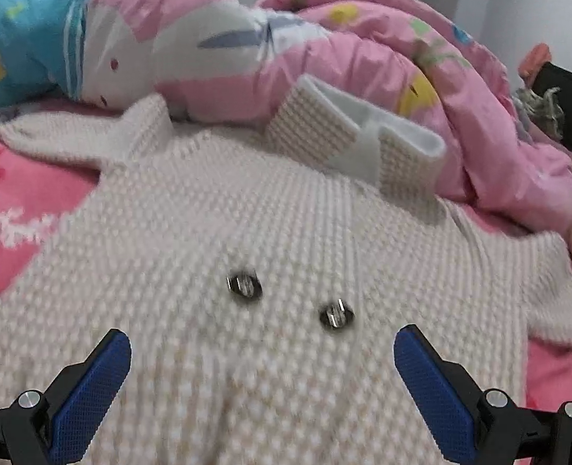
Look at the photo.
Of the spot at pixel (146, 204) and the spot at pixel (153, 82), the one sitting further away is the spot at pixel (153, 82).
Judging by eye, the spot at pixel (133, 233) is 10.4in from the camera.
The straight-line distance between the spot at pixel (146, 204) and the spot at pixel (485, 190) is 18.9in.
From the viewpoint of this photo, the spot at pixel (269, 140) is 18.6in away.
Measured from the camera, the farther of the spot at pixel (160, 296) and the spot at pixel (485, 190) is the spot at pixel (485, 190).
The spot at pixel (244, 10) appears at a camera distance of 15.9in.
